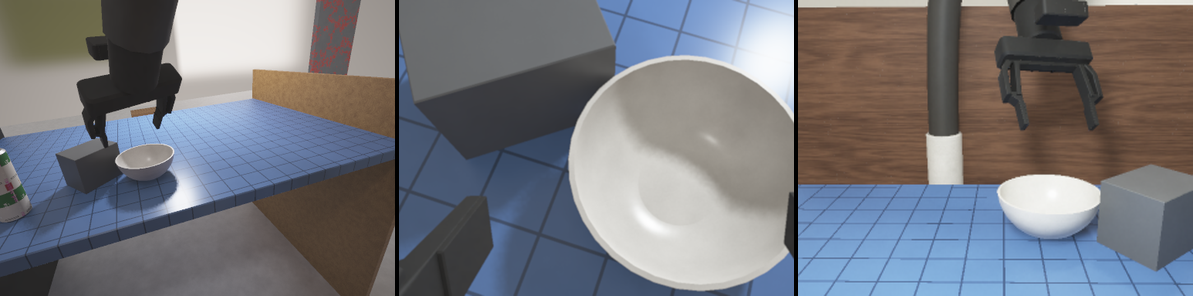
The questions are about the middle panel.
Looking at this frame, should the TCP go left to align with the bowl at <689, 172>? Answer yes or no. No.
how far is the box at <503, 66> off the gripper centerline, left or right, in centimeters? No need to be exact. Something like 7 cm left.
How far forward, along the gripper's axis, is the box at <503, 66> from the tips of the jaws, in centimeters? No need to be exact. 9 cm in the pointing direction.
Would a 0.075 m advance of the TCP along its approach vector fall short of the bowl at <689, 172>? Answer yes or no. Yes.
